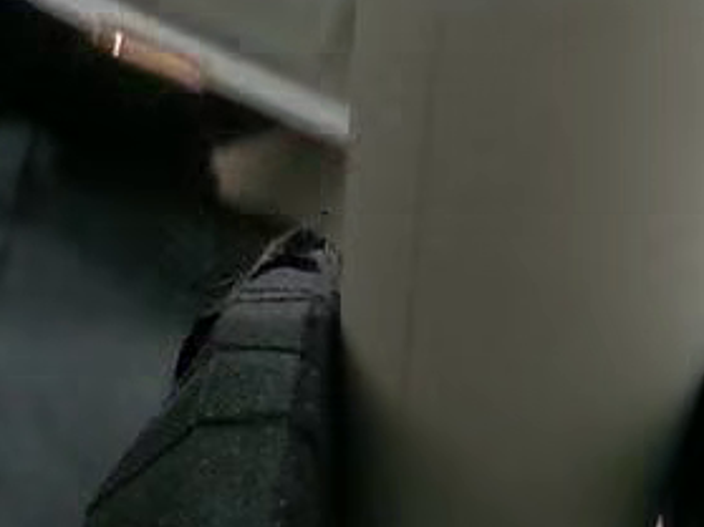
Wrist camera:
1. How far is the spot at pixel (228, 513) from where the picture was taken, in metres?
About 0.064 m from the camera.
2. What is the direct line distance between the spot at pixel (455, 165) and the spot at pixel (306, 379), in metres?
Around 0.022 m, point to point.
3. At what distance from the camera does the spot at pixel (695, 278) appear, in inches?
2.5 in, roughly.
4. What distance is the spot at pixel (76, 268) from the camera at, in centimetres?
Roughly 37.2 cm.
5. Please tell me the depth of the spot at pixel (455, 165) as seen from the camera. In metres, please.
0.061 m, roughly.
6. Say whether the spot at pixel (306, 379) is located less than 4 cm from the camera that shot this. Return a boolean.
False
